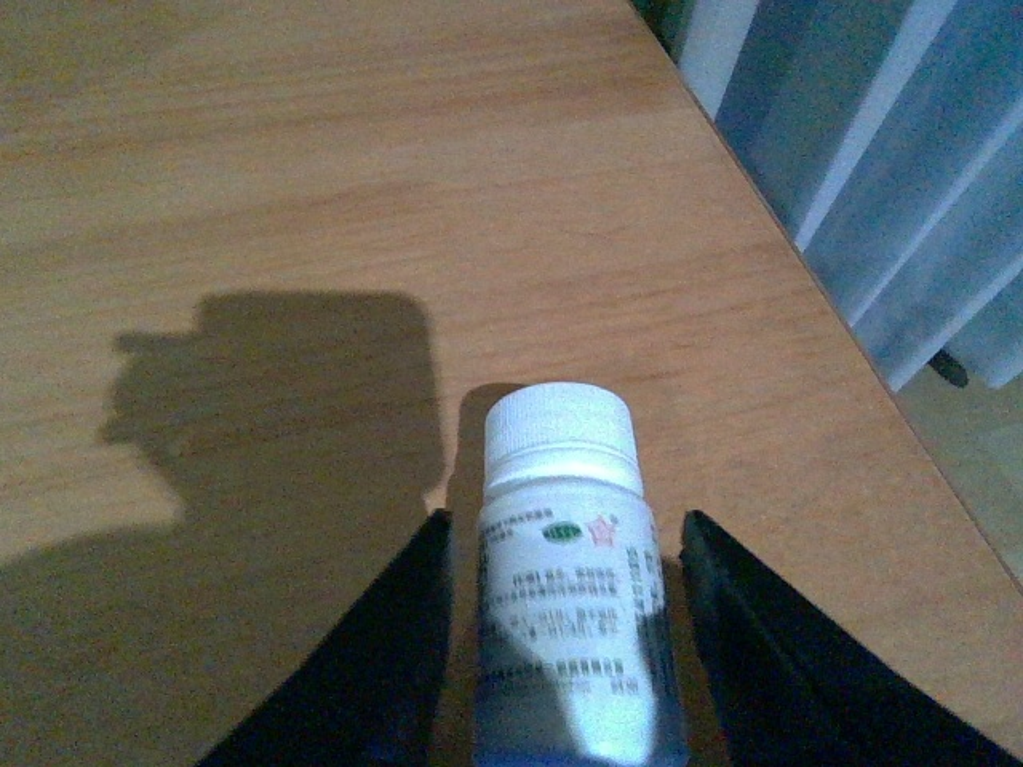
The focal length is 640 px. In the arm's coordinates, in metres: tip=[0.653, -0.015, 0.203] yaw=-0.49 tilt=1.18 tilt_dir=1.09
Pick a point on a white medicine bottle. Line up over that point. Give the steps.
White medicine bottle: at (563, 560)
Where the gripper would land: (561, 533)
Error right in the picture: about 0.000 m
Error up in the picture: about -0.008 m
Picture right, in the arm's axes = (cos(yaw), sin(yaw)) = (cos(-0.49), sin(-0.49)) = (0.882, -0.471)
Picture up, in the arm's axes = (-sin(yaw), cos(yaw)) = (0.471, 0.882)
Move = error right * picture right + error up * picture up = 0.000 * (0.882, -0.471) + (-0.008) * (0.471, 0.882) = (-0.004, -0.007) m
New position = tip + move = (0.653, -0.015) + (-0.004, -0.007) = (0.649, -0.022) m
Length of the move = sqrt((-0.004)^2 + (-0.007)^2) = 0.008 m
Lined up already (within 0.02 m)? 0.008 < 0.02, so yes
